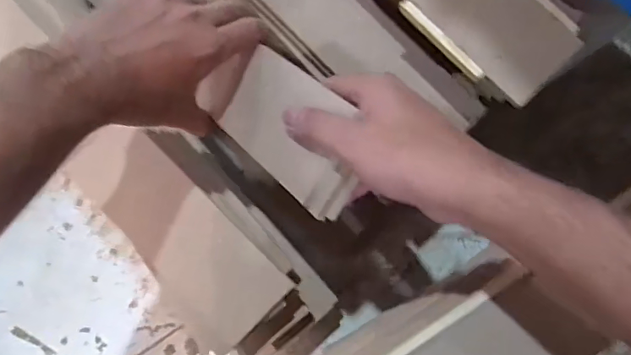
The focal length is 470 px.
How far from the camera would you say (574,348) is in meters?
0.298

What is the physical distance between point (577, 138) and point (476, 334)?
333mm

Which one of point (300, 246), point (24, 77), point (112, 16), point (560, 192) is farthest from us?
point (300, 246)

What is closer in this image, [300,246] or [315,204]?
[315,204]

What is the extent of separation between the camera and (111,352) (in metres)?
0.527

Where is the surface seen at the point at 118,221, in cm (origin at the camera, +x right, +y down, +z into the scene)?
(-15.5, 3.5, 38.5)

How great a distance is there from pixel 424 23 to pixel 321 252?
0.899 feet

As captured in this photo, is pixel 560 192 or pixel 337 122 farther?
pixel 337 122

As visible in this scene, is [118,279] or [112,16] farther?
[118,279]

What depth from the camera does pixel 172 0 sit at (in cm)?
31.2

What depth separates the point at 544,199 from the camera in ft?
0.697

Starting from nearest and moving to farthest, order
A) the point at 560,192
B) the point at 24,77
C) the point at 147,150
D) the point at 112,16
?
the point at 560,192 < the point at 24,77 < the point at 112,16 < the point at 147,150

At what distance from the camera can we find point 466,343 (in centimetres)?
30.1

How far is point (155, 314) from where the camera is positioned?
530 millimetres

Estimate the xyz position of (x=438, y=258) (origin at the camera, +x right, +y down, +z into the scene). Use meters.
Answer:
(0.137, 0.090, 0.515)

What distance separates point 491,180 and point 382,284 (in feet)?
1.055

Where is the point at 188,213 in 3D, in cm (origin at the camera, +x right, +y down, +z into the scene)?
(-9.9, 2.8, 37.7)

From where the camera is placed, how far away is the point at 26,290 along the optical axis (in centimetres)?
54.3

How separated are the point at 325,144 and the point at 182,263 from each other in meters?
0.177

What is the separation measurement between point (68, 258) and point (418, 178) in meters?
0.460

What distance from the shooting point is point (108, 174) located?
393 millimetres

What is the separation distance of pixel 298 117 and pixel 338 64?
11.8 cm

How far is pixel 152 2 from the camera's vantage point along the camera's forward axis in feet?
1.004
